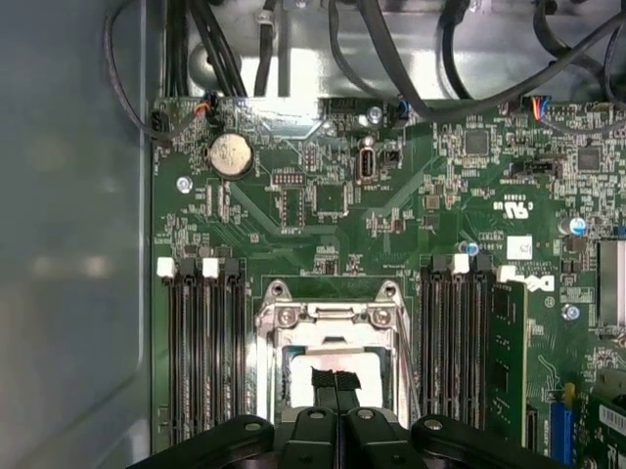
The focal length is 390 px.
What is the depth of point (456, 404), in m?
0.194
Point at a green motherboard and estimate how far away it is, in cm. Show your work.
Pixel: (487, 214)
Edge pixels: (153, 270), (618, 288)
Size in pixels = √((618 − 153)² + (288 − 270)²) = 465 px
Actual size ≈ 22.2 cm
Distance = focal length × actual size ÷ size in pixels = 390 × 22.2 ÷ 465 = 18.6 cm
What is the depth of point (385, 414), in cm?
11.7
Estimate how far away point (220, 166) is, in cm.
18.8
